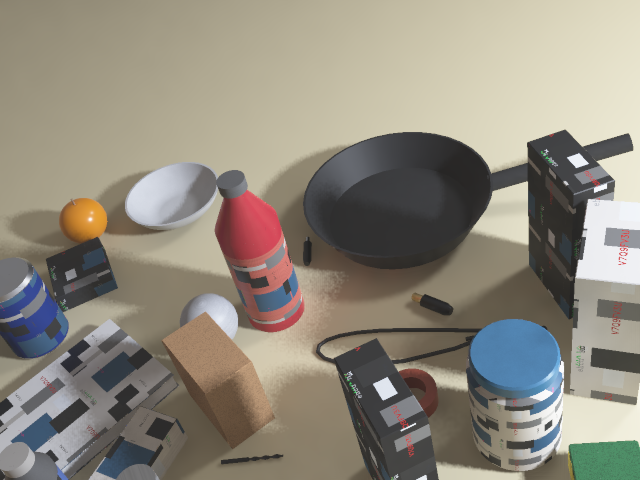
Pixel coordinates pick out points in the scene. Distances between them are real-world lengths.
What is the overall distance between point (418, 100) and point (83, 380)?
0.640 meters

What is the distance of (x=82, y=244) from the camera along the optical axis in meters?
1.053

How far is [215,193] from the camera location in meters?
1.064

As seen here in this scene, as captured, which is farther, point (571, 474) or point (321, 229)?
point (321, 229)

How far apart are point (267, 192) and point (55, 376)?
0.381 m

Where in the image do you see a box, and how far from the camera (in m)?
(219, 379), 0.746 m

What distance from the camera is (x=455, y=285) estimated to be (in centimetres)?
90.7

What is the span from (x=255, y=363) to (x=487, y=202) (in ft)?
1.097

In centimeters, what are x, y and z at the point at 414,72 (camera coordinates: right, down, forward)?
(15.2, -26.9, 124.8)

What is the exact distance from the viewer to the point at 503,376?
0.649 metres

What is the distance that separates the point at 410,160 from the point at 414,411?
1.761ft

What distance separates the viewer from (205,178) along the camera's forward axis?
1.118 m

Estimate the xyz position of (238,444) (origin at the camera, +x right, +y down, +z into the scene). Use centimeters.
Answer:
(-8.4, 21.2, 80.6)

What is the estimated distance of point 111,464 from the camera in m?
0.774

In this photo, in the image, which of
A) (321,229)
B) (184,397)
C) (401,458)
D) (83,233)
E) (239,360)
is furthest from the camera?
(83,233)

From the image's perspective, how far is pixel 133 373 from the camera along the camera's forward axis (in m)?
0.878

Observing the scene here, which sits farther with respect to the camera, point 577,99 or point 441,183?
point 577,99

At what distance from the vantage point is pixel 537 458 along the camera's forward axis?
70.8 cm
